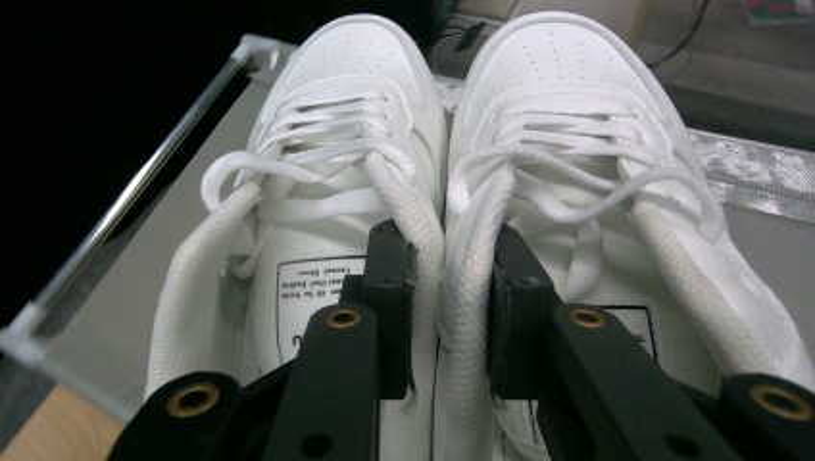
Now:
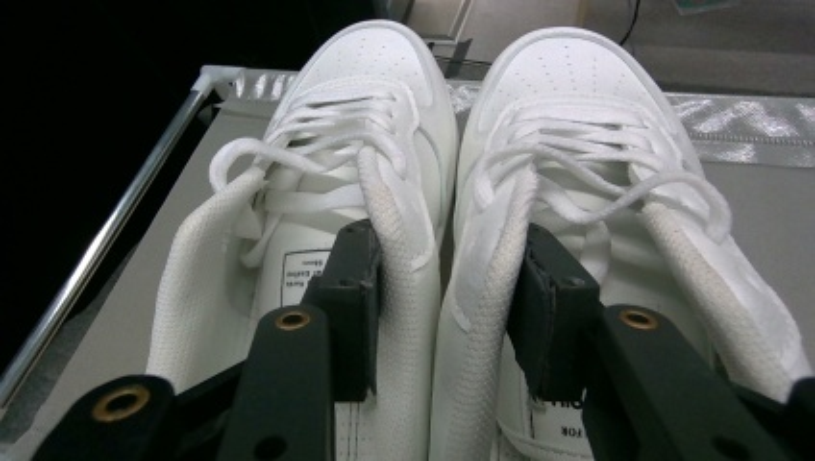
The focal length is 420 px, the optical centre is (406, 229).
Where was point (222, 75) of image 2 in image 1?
[259, 46]
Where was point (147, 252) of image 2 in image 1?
[174, 197]
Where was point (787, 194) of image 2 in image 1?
[744, 236]
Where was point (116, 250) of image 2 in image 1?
[149, 192]
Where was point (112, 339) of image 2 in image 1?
[137, 266]
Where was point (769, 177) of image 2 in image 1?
[733, 217]
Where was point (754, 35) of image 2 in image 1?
out of view
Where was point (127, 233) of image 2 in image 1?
[160, 178]
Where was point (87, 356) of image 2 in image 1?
[116, 277]
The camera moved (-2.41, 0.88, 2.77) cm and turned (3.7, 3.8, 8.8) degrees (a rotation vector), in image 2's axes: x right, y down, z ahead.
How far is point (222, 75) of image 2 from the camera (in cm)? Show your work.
In image 1: (259, 46)
Lens distortion: small
Corrected for the turn = (259, 46) rotated by (-3.7, -3.8, -8.8) degrees = (206, 99)
Parallax in y = 99 − 75 = 24 px
Pixels from centre = 99 − 229 = -130 px
Depth = (focal length × move down − pixels from centre × move ahead) ÷ parallax = (420 × 0.88 − (-130) × 2.77) ÷ 24 = (369.6 − (-360.1)) ÷ 24 = 729.7 ÷ 24 = 30.4 cm
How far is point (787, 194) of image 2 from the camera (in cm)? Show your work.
In image 1: (744, 236)
Lens distortion: small
Corrected for the turn = (744, 236) rotated by (-3.7, -3.8, -8.8) degrees = (700, 215)
Parallax in x = 700 − 787 = -87 px
Pixels from centre = 700 − 406 = 294 px
Depth = (focal length × move right − pixels from centre × move ahead) ÷ parallax = (420 × (-2.41) − 294 × 2.77) ÷ (-87) = (-1012.2 − 814.38) ÷ (-87) = -1826.58 ÷ (-87) = 21.0 cm
